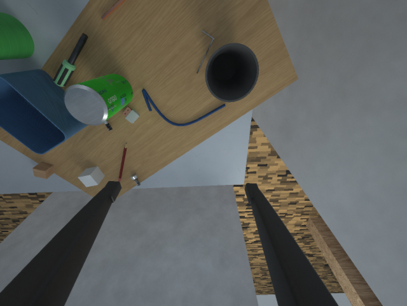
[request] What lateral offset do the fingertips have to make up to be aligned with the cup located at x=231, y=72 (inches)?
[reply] 3 inches to the right
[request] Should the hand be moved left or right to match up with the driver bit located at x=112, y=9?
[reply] Left
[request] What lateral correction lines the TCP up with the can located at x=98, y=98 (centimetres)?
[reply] 14 centimetres to the left
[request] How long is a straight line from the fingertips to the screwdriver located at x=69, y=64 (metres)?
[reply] 0.36 metres
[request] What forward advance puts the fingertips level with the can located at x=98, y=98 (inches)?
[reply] 6 inches
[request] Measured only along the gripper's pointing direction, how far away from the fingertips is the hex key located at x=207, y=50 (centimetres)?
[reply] 28 centimetres
